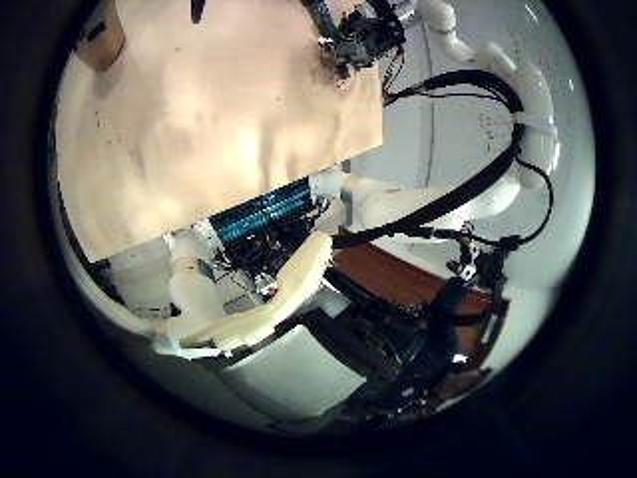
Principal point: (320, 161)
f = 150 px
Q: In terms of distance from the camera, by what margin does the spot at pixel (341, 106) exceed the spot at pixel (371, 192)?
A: 143 millimetres
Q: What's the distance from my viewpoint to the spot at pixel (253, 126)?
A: 320 millimetres
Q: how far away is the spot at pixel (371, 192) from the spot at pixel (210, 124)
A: 386 millimetres
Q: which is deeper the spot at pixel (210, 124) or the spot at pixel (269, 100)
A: the spot at pixel (269, 100)
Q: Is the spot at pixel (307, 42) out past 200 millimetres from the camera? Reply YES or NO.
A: YES
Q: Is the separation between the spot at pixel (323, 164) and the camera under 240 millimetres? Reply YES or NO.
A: NO
